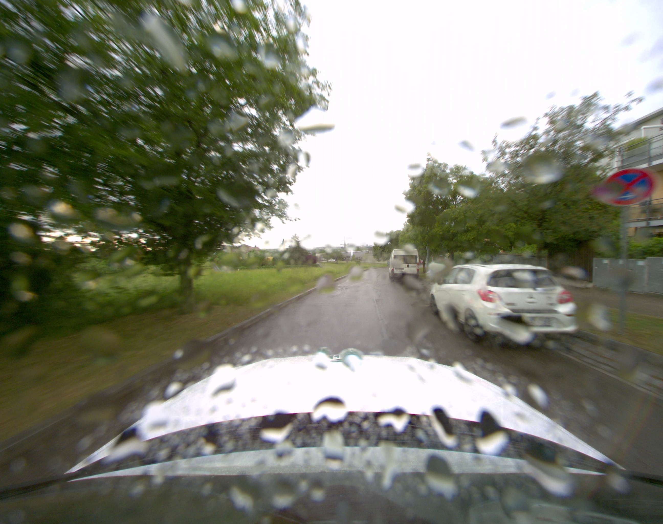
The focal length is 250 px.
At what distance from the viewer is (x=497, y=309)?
4.32 m

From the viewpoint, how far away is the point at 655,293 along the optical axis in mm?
8473

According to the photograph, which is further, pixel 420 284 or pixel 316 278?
pixel 316 278

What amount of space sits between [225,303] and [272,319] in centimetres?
235

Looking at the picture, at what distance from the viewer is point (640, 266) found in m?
8.98

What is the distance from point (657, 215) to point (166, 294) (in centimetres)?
2324

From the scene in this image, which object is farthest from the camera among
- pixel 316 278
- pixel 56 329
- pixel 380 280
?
pixel 380 280

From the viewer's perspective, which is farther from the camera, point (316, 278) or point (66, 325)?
point (316, 278)

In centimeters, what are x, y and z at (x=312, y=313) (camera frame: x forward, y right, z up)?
(760, -73, -158)

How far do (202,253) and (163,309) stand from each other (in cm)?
223

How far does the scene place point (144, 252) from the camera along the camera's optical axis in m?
7.68

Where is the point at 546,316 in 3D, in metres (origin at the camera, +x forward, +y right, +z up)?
(4.20, 3.56, -0.93)

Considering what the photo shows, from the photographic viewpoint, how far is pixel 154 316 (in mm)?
6195

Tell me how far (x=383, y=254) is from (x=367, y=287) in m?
48.9

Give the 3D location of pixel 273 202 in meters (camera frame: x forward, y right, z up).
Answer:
(10.03, -2.55, 2.34)

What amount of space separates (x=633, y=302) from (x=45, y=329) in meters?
14.9

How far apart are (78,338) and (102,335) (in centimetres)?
32

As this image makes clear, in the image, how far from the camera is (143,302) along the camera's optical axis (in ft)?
23.3

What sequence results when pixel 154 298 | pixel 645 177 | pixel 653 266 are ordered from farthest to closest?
pixel 653 266, pixel 154 298, pixel 645 177

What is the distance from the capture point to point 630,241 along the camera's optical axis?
9.52 metres

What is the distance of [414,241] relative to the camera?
2258 centimetres

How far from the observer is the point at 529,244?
19105 millimetres
